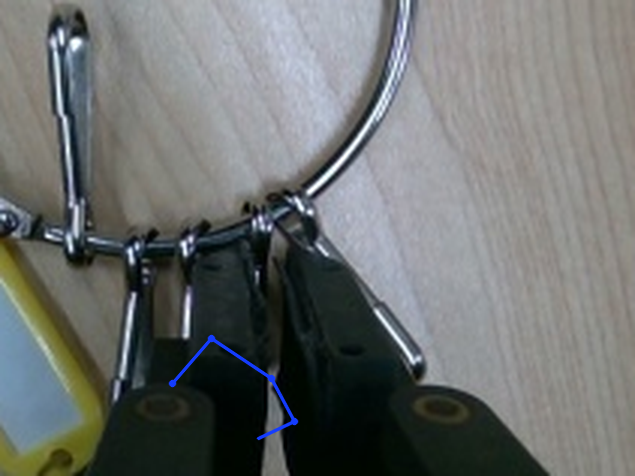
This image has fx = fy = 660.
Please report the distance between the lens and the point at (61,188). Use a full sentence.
The point at (61,188) appears at a camera distance of 100 millimetres.
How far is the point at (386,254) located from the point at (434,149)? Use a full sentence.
The 3D distance between the point at (386,254) and the point at (434,149) comes to 19 millimetres.
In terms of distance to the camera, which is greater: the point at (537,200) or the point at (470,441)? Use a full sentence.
Between the point at (537,200) and the point at (470,441), the more distant from the lens is the point at (537,200).
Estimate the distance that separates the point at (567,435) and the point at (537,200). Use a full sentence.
The distance of the point at (567,435) from the point at (537,200) is about 44 millimetres.
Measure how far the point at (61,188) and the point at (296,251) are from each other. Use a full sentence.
The point at (61,188) and the point at (296,251) are 39 millimetres apart.
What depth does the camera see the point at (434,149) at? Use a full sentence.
From the lens, the point at (434,149) is about 113 millimetres away.
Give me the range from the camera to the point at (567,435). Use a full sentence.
The camera is separated from the point at (567,435) by 127 millimetres.
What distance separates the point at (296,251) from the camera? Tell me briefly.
The point at (296,251) sits 99 millimetres from the camera.
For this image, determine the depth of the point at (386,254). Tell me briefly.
The depth of the point at (386,254) is 114 millimetres.
